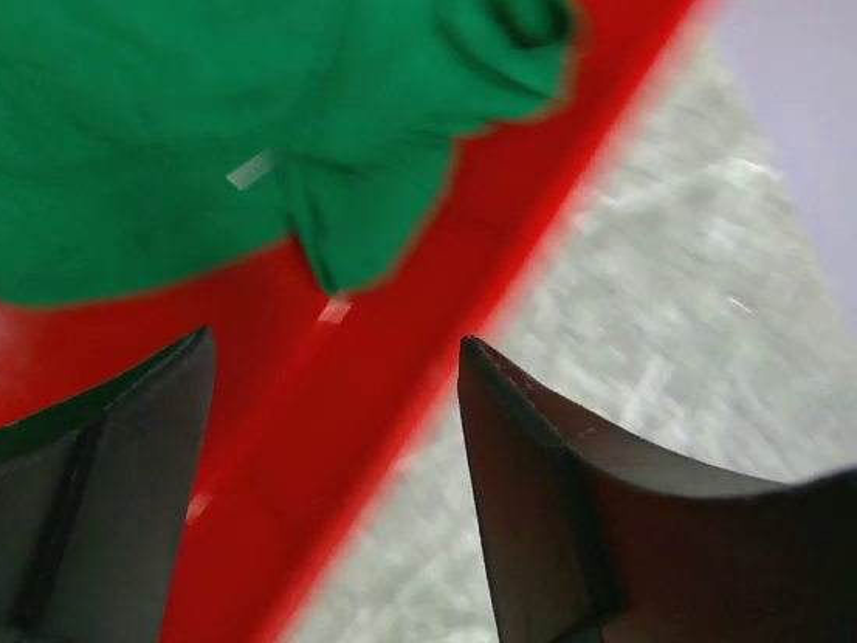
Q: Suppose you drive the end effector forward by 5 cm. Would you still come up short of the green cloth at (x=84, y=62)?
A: Yes
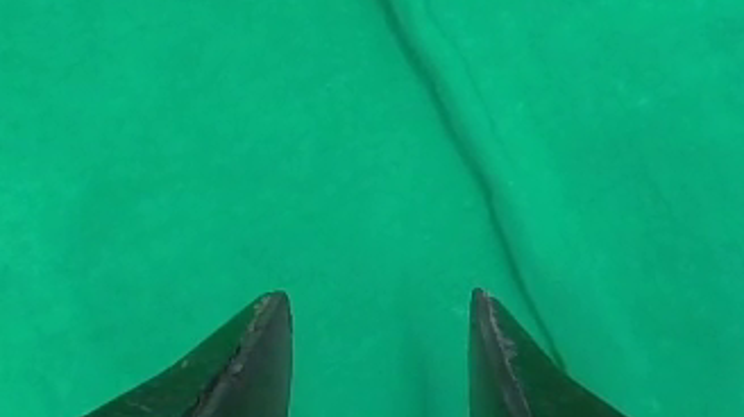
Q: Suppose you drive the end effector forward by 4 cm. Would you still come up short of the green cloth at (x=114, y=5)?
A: Yes
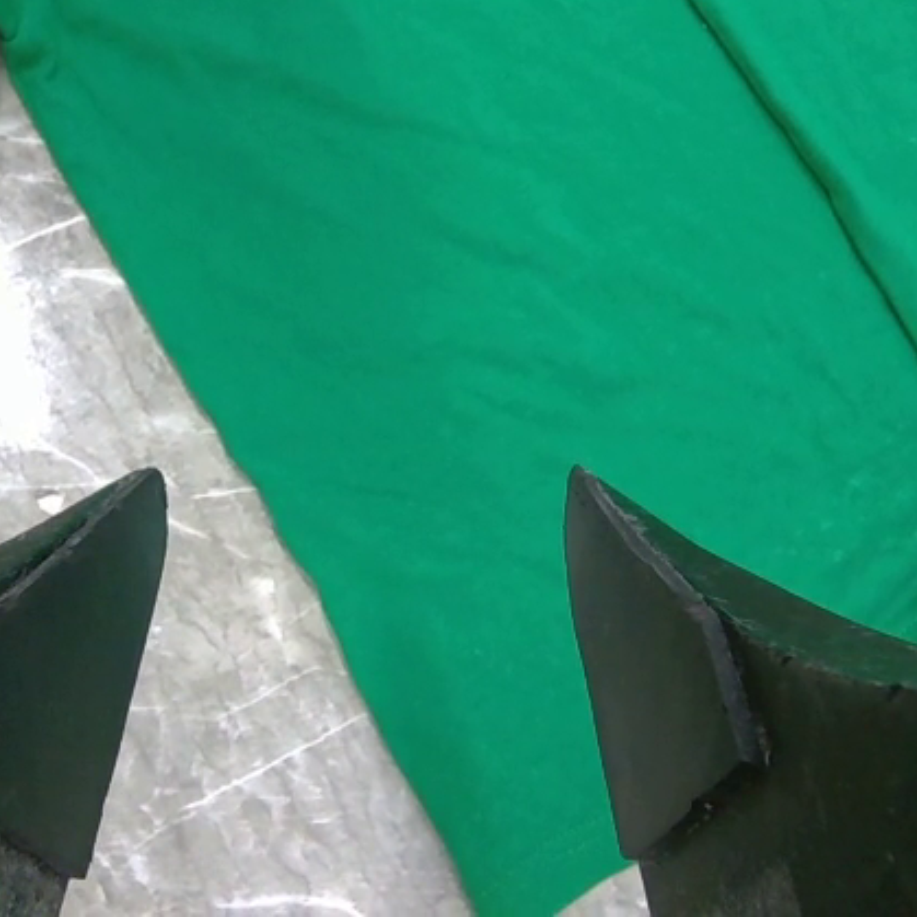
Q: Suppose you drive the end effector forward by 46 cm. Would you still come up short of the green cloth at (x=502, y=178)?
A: No
